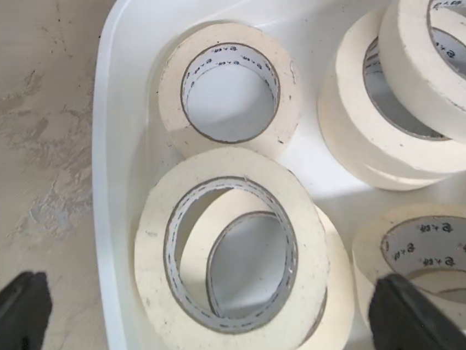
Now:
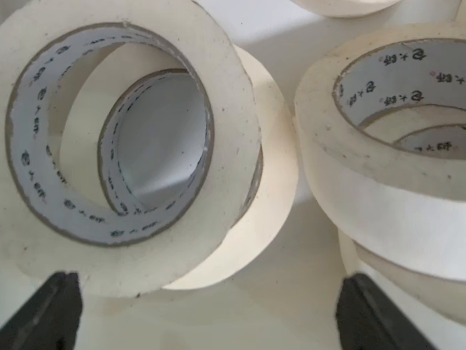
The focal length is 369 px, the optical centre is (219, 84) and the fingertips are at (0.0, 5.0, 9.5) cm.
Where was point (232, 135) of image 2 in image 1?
[310, 264]
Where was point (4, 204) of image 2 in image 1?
[156, 287]
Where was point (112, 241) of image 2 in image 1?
[222, 329]
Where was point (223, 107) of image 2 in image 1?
[304, 244]
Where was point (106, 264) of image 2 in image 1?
[218, 345]
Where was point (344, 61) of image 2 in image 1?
[389, 224]
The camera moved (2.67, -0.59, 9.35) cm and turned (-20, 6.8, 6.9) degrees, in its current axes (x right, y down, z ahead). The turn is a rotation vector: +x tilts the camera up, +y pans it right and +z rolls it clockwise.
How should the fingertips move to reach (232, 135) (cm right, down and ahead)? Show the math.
In image 1: (310, 264)
Lens distortion: small
Without the rotation = (310, 264) rotated by (20, -6.8, -6.9) degrees = (269, 113)
Shift in x = 269 − 232 = 37 px
Pixels from centre = 269 − 219 = 50 px
Depth = (focal length × move right − pixels from centre × move ahead) / shift = (369 × 2.67 − 50 × 9.35) / 37 = (985.23 − 467.5) / 37 = 517.73 / 37 = 14.0 cm
Right of the camera = (x − centre x) × depth / focal length = (232 − 219) × 14.0 / 369 = 0.5 cm
Down from the camera = (y − centre y) × depth / focal length = (135 − 84) × 14.0 / 369 = 1.9 cm
Offset = (right, down, depth) − fingertips = (0.5, 1.9, 14.0) − (0.0, 5.0, 9.5) = (0.5, -3.1, 4.5) cm
Would closing now pinch that exact spot? no
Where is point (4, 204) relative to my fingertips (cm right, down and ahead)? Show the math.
In image 1: (156, 287)
Lens distortion: small
Without the rotation = (156, 287) rotated by (20, -6.8, -6.9) degrees = (135, 152)
Shift in x = 135 − 4 = 131 px
Pixels from centre = 135 − 219 = -84 px
Depth = (focal length × move right − pixels from centre × move ahead) / shift = (369 × 2.67 − (-84) × 9.35) / 131 = (985.23 − (-785.4)) / 131 = 1770.63 / 131 = 13.5 cm
Right of the camera ≈ -7.9 cm
Down from the camera ≈ 4.1 cm
Offset = (right, down, depth) − fingertips = (-7.9, 4.1, 13.5) − (0.0, 5.0, 9.5) = (-7.9, -0.9, 4.0) cm
Would closing now pinch that exact spot? no
